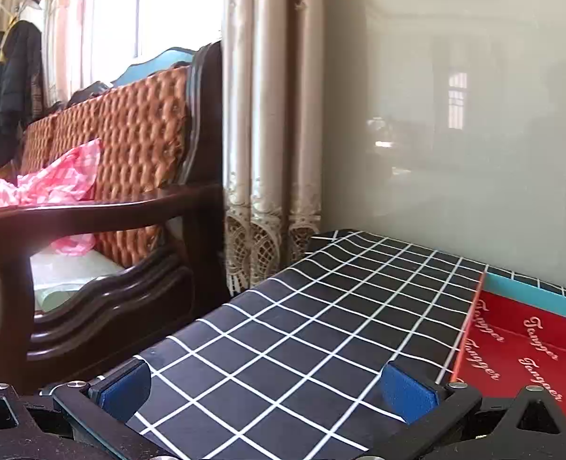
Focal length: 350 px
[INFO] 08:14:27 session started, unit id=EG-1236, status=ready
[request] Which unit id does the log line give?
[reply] EG-1236
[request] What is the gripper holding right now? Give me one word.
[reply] Nothing
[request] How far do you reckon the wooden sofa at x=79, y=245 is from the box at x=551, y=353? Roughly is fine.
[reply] About 96 cm, straight-line.
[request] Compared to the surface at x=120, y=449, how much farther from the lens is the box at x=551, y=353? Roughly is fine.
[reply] 21 cm, approximately.
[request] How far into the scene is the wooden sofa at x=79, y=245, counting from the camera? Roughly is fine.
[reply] About 80 cm from the camera.
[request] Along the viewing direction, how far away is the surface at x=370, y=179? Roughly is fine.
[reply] 63 cm.
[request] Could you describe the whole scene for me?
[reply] A surface covered with a black cloth with a white grid pattern sits beside a glossy pale wall, with a red box with pale lettering at its right side. On the left is a dark carved wooden sofa with a tufted brown back and a pink and white cloth or bag on it, next to long beige curtains. Two gripper fingers with blue pads show at the bottom of the view.
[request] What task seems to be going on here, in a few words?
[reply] Unclear; the gripper is open and empty
